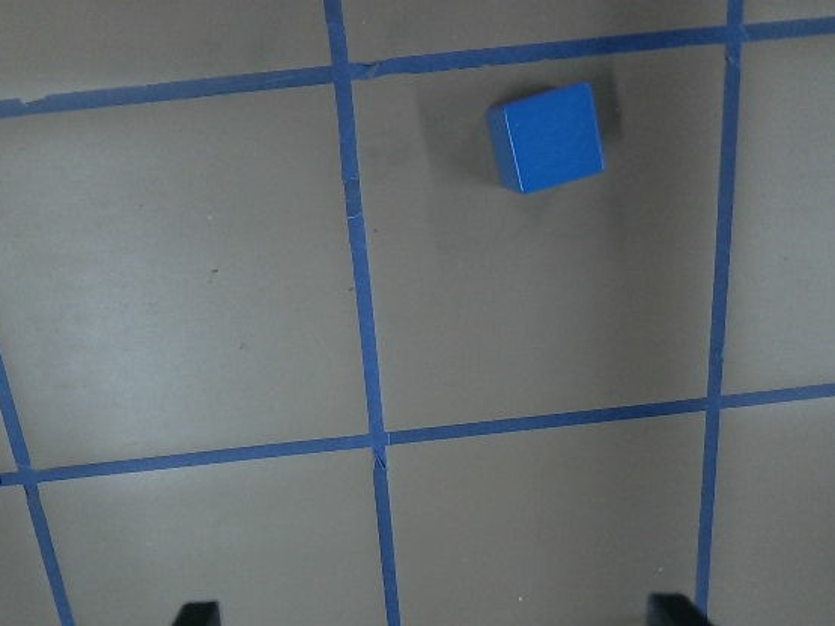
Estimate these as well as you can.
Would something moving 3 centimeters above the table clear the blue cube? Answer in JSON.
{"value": false}
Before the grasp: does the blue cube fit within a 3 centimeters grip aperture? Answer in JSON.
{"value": false}
